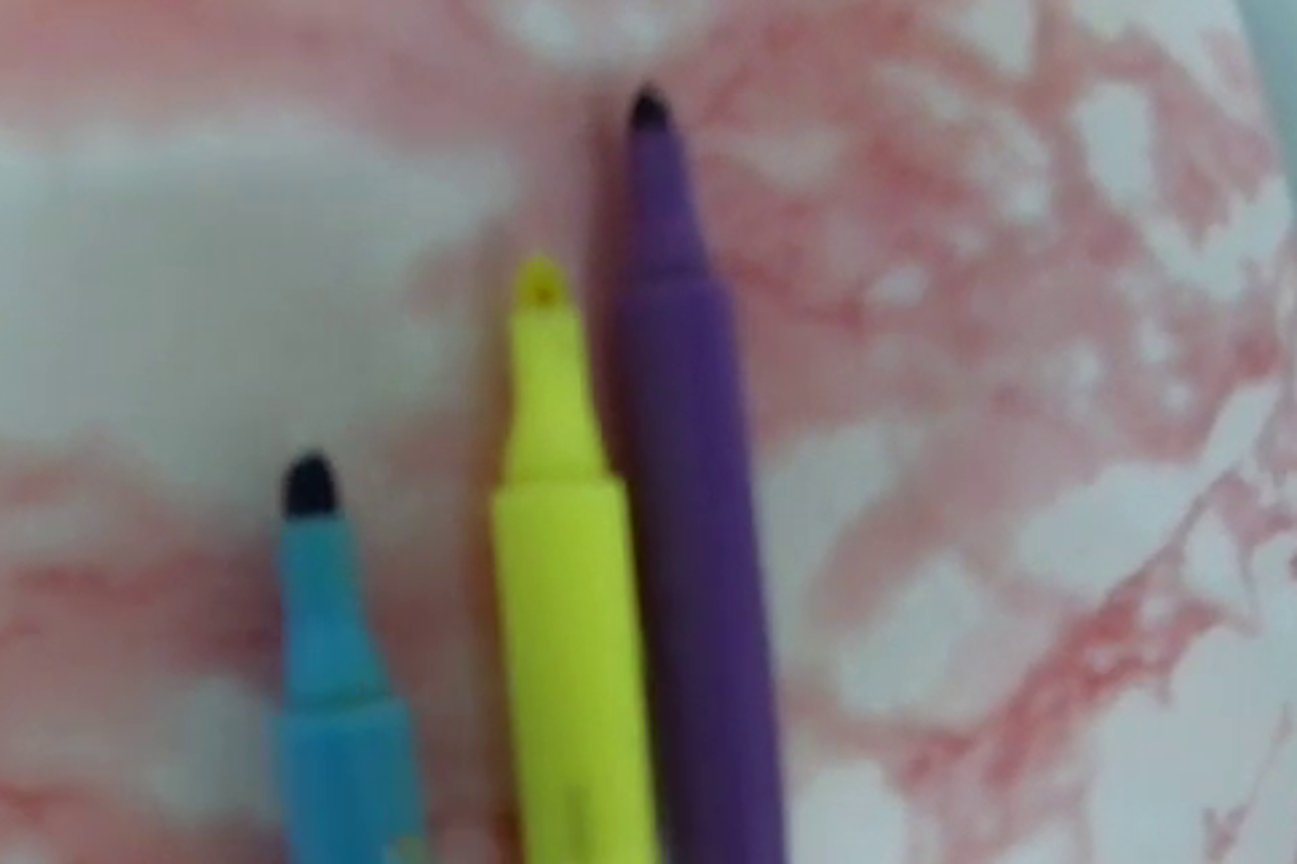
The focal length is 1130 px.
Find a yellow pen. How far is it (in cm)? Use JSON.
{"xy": [576, 752], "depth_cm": 11.9}
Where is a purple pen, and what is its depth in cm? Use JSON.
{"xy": [699, 536], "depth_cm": 12.7}
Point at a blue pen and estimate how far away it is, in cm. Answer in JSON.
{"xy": [359, 806], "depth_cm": 10.8}
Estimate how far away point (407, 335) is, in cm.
12.7
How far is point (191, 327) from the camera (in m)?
0.118
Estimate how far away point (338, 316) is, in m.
0.124
